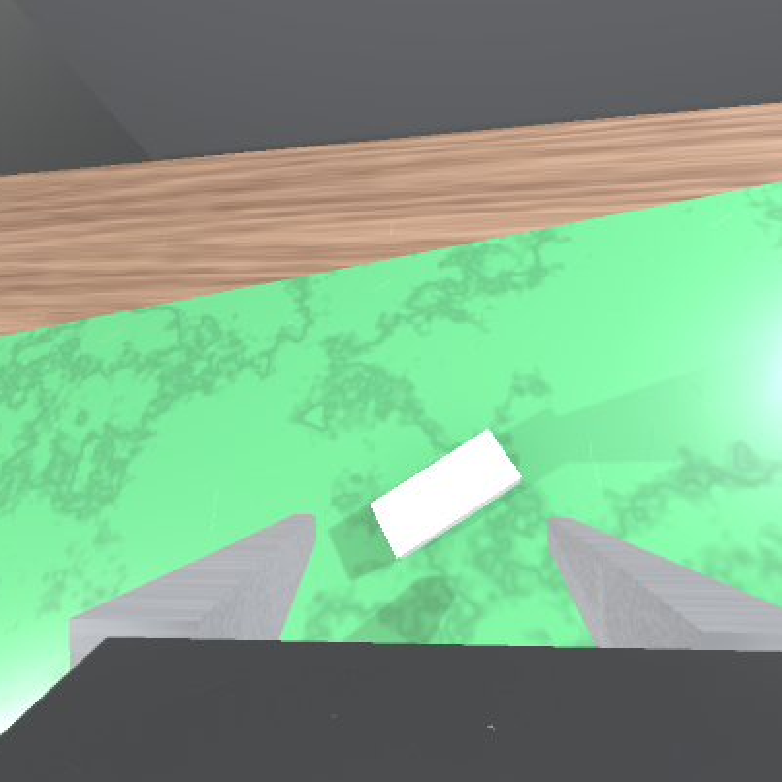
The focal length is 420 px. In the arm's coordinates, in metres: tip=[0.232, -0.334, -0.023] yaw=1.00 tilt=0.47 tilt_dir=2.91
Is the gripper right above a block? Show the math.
Block: pixel (445, 493)
Where the gripper would land: (445, 534)
Offset right in the picture ≈ 0.002 m
Offset up in the picture ≈ 0.013 m
Picture right, in the arm's axes = (cos(yaw), sin(yaw)) = (cos(1.00), sin(1.00)) = (0.540, 0.841)
Picture up, in the arm's axes = (-sin(yaw), cos(yaw)) = (-0.841, 0.540)
Move = offset right × picture right + offset up × picture up = 0.002 × (0.540, 0.841) + 0.013 × (-0.841, 0.540) = (-0.010, 0.009) m
New position = tip + move = (0.232, -0.334) + (-0.010, 0.009) = (0.222, -0.325) m
Distance to move = √((-0.010)² + 0.009²) = 0.013 m
Lined up (within 0.02 m)? 0.013 < 0.02, so yes
